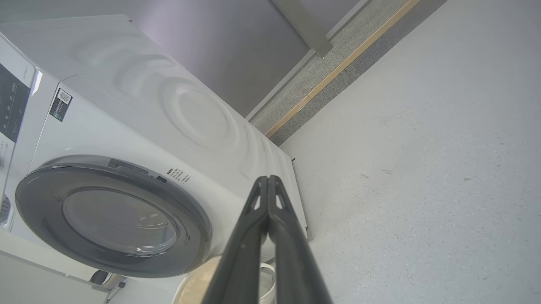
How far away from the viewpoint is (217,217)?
1.824 ft

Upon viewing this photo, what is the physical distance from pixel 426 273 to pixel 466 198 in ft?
0.594

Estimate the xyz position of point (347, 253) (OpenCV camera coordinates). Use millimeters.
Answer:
(209, 278, 552)

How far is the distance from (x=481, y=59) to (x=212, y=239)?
3.122 ft

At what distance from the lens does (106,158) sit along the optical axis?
16.96 inches

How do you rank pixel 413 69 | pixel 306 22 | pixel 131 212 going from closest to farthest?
pixel 131 212, pixel 413 69, pixel 306 22

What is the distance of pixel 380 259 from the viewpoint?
19.19 inches

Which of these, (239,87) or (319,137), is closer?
(319,137)

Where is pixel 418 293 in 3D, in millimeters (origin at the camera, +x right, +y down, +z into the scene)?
(296, 285, 397)

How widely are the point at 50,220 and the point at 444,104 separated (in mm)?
1138

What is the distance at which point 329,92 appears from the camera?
3.369 ft

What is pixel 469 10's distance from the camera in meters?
0.715

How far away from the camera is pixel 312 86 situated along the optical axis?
1.047 m

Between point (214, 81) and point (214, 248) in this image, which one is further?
point (214, 81)

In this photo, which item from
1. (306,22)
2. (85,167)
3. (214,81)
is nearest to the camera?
(85,167)

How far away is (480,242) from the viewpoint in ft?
1.228

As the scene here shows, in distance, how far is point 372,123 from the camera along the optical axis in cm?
76.4

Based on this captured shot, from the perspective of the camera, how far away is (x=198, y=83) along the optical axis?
2.397ft

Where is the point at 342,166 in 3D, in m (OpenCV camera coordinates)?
(0.265, 0.056, 0.752)

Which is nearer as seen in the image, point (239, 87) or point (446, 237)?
point (446, 237)

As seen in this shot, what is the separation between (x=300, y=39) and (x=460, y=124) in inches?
35.47

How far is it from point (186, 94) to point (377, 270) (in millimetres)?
692

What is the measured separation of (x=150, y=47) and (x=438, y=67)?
94.7 cm
